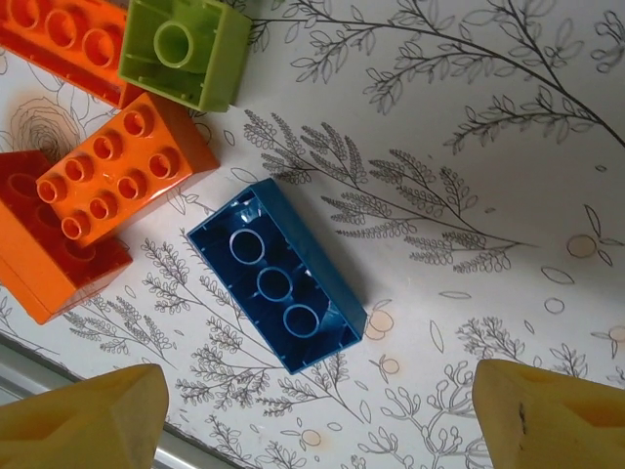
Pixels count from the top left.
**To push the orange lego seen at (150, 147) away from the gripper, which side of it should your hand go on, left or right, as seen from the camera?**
right

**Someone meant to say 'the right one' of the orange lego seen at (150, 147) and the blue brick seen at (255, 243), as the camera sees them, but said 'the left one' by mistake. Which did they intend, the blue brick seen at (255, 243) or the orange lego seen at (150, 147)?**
the blue brick

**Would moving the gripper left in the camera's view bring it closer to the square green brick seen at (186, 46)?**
yes

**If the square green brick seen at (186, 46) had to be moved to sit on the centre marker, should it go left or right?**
right

